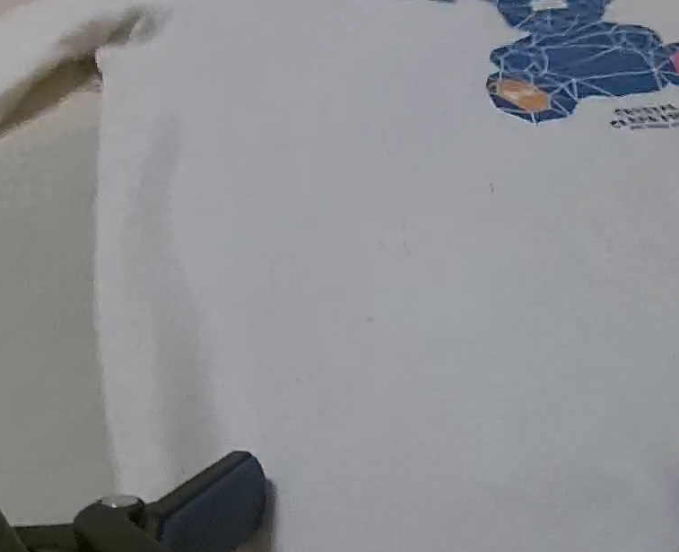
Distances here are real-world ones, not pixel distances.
Measured point to point, point (422,77) and point (113,424) are 16.8 cm apart.
In camera coordinates, point (422,77) has a depth of 24.9 cm.
The estimated depth of point (17,409) from the camera is 17.4 cm.
Looking at point (213,237) and point (648,328), the camera sits closer to point (648,328).
The distance between the camera and point (309,316) comes out to 17.8 cm.
Measured from the camera, point (113,424) is 16.4 cm away.
Point (36,259) sits 21.2 cm from the camera.
As the crow flies, point (309,316) to point (36,259) is 10.4 cm.
